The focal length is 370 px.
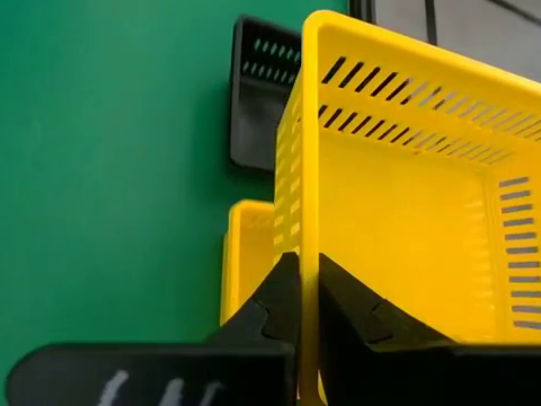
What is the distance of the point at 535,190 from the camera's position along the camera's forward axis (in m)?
0.176

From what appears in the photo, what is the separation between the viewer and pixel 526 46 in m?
2.124

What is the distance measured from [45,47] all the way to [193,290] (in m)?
0.201

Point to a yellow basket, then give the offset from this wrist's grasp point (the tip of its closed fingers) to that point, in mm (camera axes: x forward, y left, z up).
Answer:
(434,214), offset (71, -71, 14)

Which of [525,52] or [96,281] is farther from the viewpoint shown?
[525,52]

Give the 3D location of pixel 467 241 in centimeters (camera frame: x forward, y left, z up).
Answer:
(18.4, -9.8, -1.9)

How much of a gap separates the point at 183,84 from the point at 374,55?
20.4 centimetres

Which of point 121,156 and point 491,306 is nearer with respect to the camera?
point 491,306

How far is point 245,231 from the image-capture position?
0.225m

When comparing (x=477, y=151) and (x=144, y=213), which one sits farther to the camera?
(x=144, y=213)

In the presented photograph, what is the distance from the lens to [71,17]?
0.876 ft

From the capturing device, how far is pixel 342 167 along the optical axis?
0.166 m

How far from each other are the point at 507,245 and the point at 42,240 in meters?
0.268

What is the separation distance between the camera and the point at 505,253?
18.4 cm

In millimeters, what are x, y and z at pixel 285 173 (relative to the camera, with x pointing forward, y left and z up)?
(129, -5, 10)

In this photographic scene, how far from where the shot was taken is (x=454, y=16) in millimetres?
1929

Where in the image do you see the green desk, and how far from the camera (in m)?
[63,169], 0.243 m

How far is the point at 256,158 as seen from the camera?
30.1 centimetres

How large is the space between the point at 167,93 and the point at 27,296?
0.171 meters
